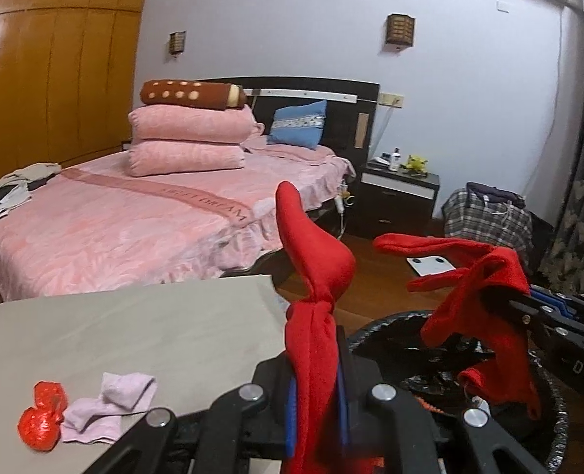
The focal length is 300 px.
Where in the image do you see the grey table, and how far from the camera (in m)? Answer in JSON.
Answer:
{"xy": [129, 329], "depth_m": 0.381}

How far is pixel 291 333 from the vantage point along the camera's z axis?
9.6 centimetres

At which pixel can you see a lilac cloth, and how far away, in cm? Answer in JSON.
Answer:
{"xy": [112, 404], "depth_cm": 24.5}

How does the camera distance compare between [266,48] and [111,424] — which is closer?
[111,424]

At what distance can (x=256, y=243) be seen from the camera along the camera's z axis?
107.2 cm

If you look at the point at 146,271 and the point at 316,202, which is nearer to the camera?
the point at 146,271

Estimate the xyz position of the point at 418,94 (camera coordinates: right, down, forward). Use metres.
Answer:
(0.852, -1.021, 1.801)

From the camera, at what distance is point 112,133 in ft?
9.62

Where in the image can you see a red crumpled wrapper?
(41, 417)

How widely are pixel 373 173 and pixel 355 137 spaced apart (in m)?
0.41

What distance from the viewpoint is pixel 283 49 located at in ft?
6.91

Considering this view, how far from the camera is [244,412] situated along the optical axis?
0.223ft

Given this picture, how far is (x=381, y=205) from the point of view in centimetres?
180.8

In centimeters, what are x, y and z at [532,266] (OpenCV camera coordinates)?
(161.2, 16.4, 153.8)

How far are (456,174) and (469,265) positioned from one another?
6.642 ft

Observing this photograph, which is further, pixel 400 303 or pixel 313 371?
pixel 400 303

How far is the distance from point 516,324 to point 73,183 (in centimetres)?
173.8

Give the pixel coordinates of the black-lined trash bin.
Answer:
[553,412]

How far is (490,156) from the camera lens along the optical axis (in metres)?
1.70

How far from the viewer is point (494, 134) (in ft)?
5.37

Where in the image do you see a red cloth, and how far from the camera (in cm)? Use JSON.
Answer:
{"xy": [314, 383], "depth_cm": 8.3}

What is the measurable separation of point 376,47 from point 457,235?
1.45 meters
